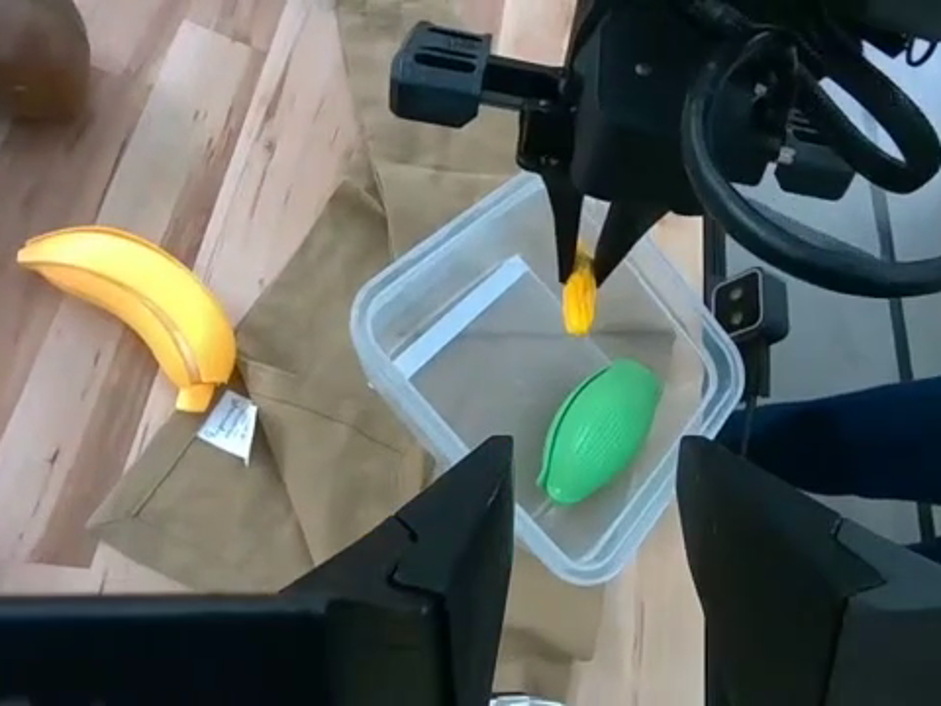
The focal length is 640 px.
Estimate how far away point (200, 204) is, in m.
0.32
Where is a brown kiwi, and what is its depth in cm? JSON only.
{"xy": [16, 40], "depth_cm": 26.0}
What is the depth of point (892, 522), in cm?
182.4
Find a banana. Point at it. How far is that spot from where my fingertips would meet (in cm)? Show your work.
Where the fingertips would meet: at (608, 469), depth ≈ 11.0 cm
Banana: at (99, 261), depth ≈ 26.4 cm
Forward = object depth - fingertip depth = 26.4 - 11.0 = 15.4 cm
Right of the fingertips ≈ -19.9 cm
Down from the fingertips ≈ -6.0 cm
Total distance = √(forward² + right² + down²) = √(15.4² + (-19.9)² + (-6.0)²) = 25.9 cm
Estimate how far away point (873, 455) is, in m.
0.67
